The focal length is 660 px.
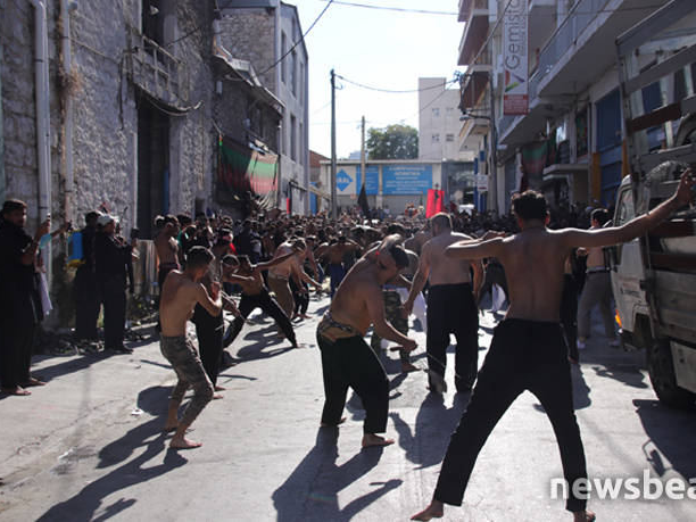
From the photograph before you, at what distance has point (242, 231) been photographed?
1513 cm

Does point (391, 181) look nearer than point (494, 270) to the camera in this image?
No

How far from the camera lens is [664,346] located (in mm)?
5507

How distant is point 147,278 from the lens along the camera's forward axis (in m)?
11.4

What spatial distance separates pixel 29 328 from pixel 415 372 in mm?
4133

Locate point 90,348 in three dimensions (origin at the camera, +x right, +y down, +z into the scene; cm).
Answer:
(-337, 115, 875)

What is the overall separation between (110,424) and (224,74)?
620 inches

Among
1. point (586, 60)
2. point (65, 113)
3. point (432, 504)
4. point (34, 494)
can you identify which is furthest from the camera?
point (586, 60)

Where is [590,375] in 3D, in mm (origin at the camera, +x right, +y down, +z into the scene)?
(2679, 1268, 7195)

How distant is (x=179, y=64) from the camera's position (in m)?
16.3

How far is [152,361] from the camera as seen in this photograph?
851 centimetres

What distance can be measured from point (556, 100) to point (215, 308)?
699 inches

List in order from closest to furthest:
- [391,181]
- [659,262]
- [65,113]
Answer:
[659,262] < [65,113] < [391,181]

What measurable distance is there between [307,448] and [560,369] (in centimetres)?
225

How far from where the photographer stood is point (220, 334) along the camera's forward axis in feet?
21.5

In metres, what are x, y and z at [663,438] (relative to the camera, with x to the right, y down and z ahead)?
(2.41, 1.35, 4.96)

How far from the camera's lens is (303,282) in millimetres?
12148

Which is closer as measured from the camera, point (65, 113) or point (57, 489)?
point (57, 489)

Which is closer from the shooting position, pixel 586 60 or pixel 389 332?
pixel 389 332

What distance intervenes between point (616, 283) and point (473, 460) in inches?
170

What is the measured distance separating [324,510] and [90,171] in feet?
30.1

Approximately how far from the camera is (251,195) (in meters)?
22.8

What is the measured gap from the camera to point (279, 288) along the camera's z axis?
1082cm
